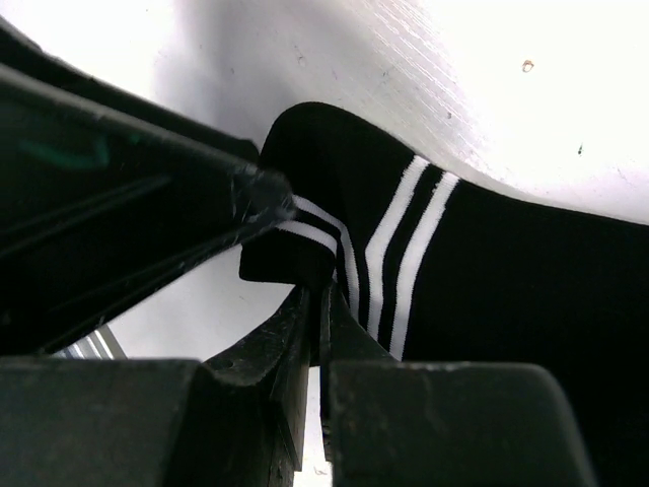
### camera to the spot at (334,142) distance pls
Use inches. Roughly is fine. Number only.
5

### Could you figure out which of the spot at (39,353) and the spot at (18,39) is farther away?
spot at (18,39)

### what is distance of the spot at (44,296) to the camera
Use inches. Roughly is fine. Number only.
4

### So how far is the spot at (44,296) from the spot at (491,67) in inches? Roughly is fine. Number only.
5

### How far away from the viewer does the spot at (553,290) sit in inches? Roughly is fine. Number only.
4

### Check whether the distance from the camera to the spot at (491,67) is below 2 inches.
no

